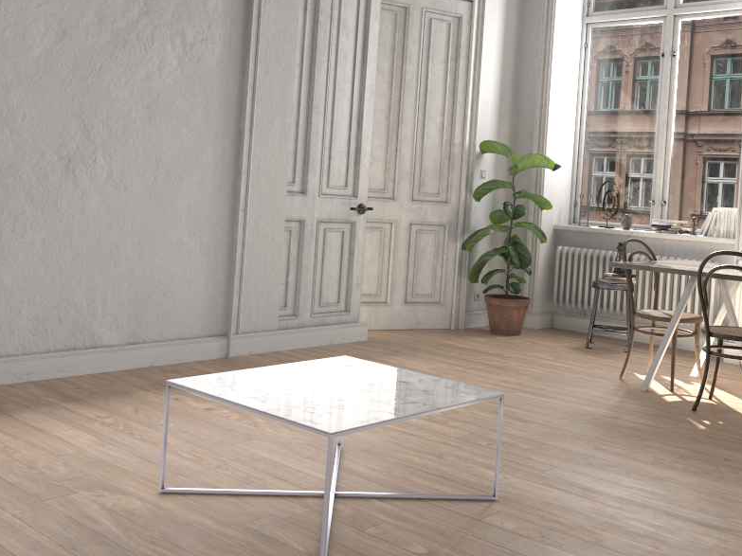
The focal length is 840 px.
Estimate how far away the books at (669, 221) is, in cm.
713.0
